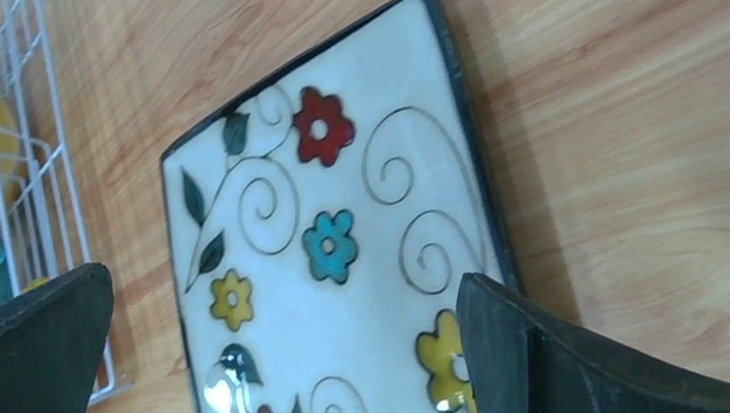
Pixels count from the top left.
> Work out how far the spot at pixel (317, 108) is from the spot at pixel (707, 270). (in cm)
That's roughly 17.1 cm.
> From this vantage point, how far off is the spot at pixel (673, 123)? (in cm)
Somewhere near 20.5 cm.
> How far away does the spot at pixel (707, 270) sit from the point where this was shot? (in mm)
199 mm or so.
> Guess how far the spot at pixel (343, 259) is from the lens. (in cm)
Approximately 27.8 cm.
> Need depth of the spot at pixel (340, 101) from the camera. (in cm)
Close to 27.5 cm.
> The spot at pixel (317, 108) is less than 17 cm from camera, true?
no
